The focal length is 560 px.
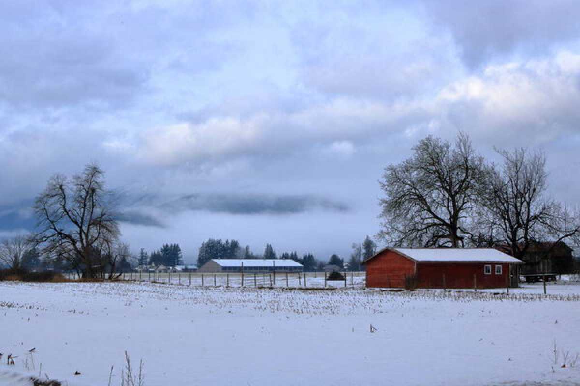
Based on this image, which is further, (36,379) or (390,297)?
(390,297)

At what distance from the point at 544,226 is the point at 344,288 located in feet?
81.7

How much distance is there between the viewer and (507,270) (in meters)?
48.8

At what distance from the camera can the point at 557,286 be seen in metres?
53.8

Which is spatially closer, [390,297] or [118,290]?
[390,297]

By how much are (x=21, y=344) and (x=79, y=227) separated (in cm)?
6382

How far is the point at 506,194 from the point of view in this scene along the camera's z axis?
196 feet

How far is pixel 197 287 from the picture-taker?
165 feet

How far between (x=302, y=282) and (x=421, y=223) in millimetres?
18979

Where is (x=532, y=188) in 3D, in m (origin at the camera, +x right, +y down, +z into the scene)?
(26.09, -0.44, 59.91)

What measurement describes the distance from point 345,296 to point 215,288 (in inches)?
712

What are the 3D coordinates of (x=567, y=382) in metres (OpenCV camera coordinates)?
(4.93, 3.38, 9.92)

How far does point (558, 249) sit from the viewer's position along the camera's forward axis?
63781mm

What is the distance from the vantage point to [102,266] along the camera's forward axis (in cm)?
7125

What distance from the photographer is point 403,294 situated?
3472cm

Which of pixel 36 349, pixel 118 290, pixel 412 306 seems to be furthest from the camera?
pixel 118 290

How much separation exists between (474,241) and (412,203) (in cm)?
806

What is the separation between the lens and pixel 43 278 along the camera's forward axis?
64.4 metres

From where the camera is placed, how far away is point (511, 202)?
59.8 metres

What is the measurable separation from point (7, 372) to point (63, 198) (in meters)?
67.5

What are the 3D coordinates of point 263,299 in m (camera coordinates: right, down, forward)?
(-1.48, 5.90, 30.72)

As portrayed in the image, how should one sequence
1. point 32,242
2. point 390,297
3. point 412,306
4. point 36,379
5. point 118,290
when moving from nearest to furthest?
point 36,379 < point 412,306 < point 390,297 < point 118,290 < point 32,242

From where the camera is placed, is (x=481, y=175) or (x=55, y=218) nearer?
(x=481, y=175)
